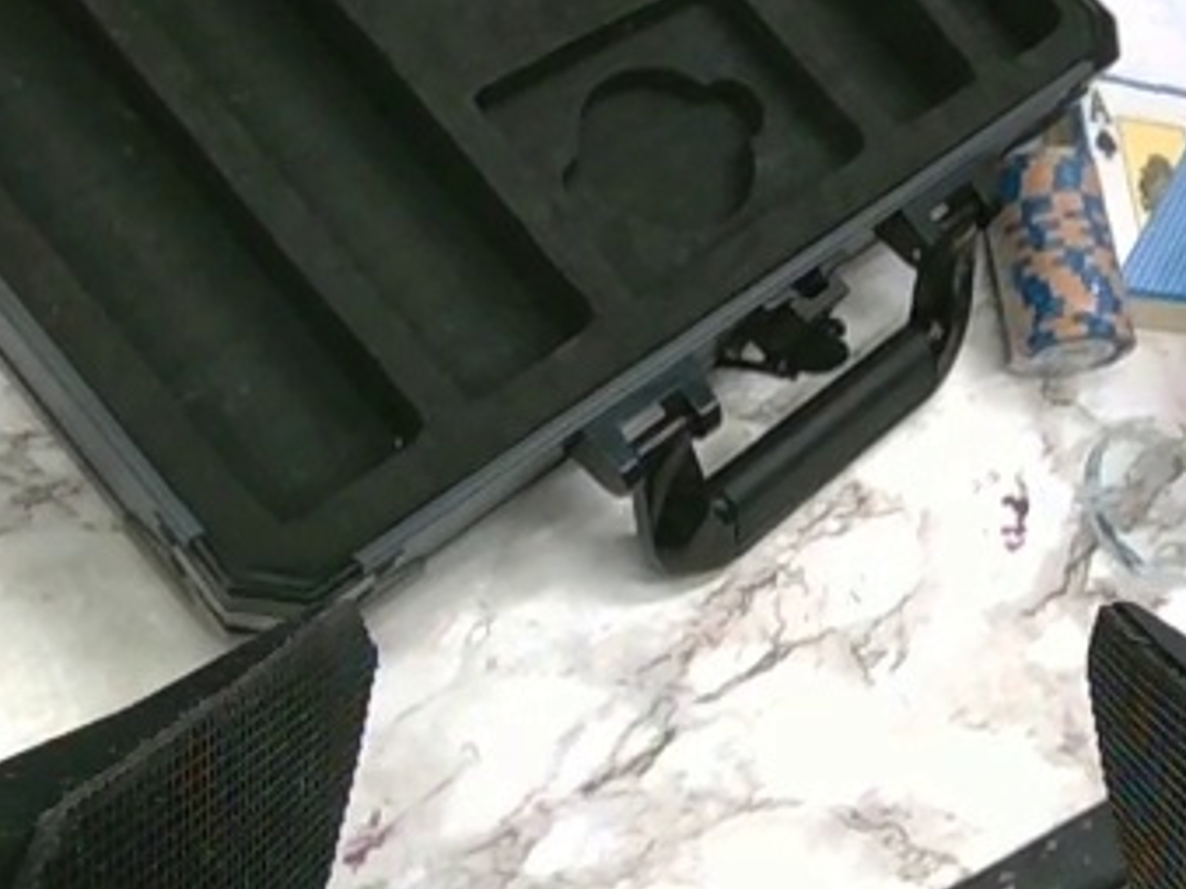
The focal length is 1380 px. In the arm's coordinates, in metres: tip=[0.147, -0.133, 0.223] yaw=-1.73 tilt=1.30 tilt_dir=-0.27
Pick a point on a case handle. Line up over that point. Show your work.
Case handle: pixel (701, 516)
Going straight down, the gripper lands at: (418, 861)
Error right in the image ≈ 0.060 m
Error up in the image ≈ 0.089 m
Image right, in the arm's axes = (cos(yaw), sin(yaw)) = (cos(-1.73), sin(-1.73)) = (-0.159, -0.987)
Image up, in the arm's axes = (-sin(yaw), cos(yaw)) = (0.987, -0.159)
Move = error right × image right + error up × image up = 0.060 × (-0.159, -0.987) + 0.089 × (0.987, -0.159) = (0.078, -0.073) m
Target = tip + move = (0.147, -0.133) + (0.078, -0.073) = (0.225, -0.206) m
Distance to move = √(0.078² + (-0.073)²) = 0.107 m
Lined up already (within 0.02 m)? 0.107 ≥ 0.02, so no
